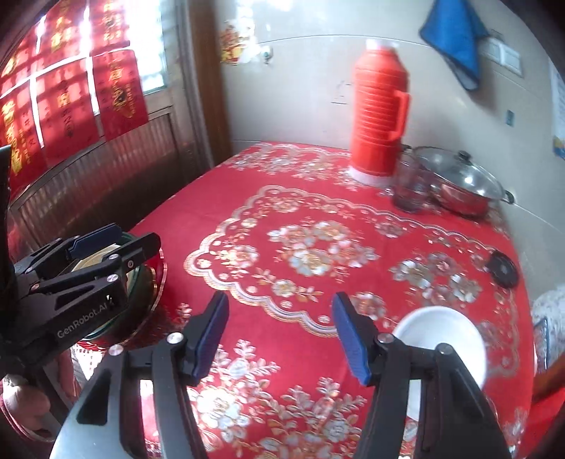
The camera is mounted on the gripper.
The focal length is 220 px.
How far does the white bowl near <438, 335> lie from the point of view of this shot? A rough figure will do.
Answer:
approx. 0.18 meters
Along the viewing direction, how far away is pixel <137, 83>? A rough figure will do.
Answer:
approx. 0.42 meters
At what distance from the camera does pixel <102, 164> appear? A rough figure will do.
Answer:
approx. 0.45 meters
